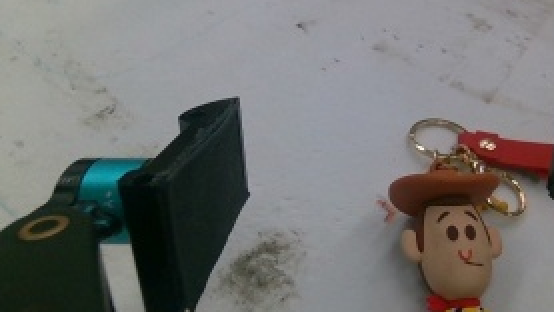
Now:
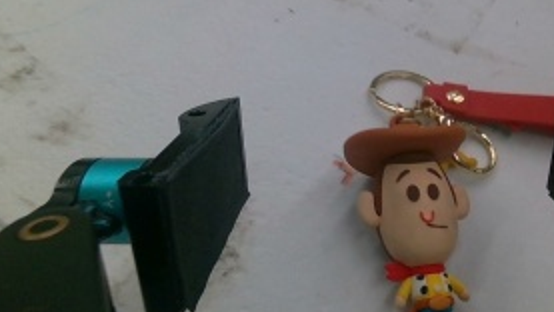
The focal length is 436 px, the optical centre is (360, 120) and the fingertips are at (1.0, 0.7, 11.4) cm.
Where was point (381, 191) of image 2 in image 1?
[423, 229]
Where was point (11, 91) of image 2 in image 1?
[96, 128]
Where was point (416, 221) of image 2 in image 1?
[455, 258]
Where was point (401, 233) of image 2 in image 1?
[440, 268]
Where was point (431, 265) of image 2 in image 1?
[467, 299]
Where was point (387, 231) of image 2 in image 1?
[428, 266]
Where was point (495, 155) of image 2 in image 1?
[524, 200]
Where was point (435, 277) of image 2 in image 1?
[471, 310]
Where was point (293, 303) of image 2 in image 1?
out of view
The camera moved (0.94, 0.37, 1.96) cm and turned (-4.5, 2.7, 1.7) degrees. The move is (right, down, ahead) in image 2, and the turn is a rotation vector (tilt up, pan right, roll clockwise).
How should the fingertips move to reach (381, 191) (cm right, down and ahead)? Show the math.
In image 1: (423, 229)
Lens distortion: small
Without the rotation = (423, 229) rotated by (4.5, -2.7, -1.7) degrees = (404, 191)
Shift in x = 404 - 381 = 23 px
Pixels from centre = 404 - 360 = 44 px
Depth = (focal length · move right - pixels from centre · move ahead) / shift = (436 · 0.94 - 44 · 1.96) / 23 = (409.84 - 86.24) / 23 = 323.6 / 23 = 14.1 cm
Right of the camera = (x - centre x) · depth / focal length = (381 - 360) · 14.1 / 436 = 0.7 cm
Down from the camera = (y - centre y) · depth / focal length = (191 - 120) · 14.1 / 436 = 2.3 cm
Offset = (right, down, depth) - fingertips = (0.7, 2.3, 14.1) - (1.0, 0.7, 11.4) = (-0.3, 1.6, 2.7) cm
Would closing now pinch that exact spot? no
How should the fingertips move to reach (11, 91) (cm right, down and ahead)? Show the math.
In image 1: (96, 128)
Lens distortion: small
Without the rotation = (96, 128) rotated by (4.5, -2.7, -1.7) degrees = (67, 102)
Shift in x = 67 - 11 = 56 px
Pixels from centre = 67 - 360 = -293 px
Depth = (focal length · move right - pixels from centre · move ahead) / shift = (436 · 0.94 - (-293) · 1.96) / 56 = (409.84 - (-574.28)) / 56 = 984.12 / 56 = 17.6 cm
Right of the camera ≈ -14.3 cm
Down from the camera ≈ -1.2 cm
Offset = (right, down, depth) - fingertips = (-14.3, -1.2, 17.6) - (1.0, 0.7, 11.4) = (-15.3, -1.9, 6.2) cm
Would closing now pinch that exact spot? no
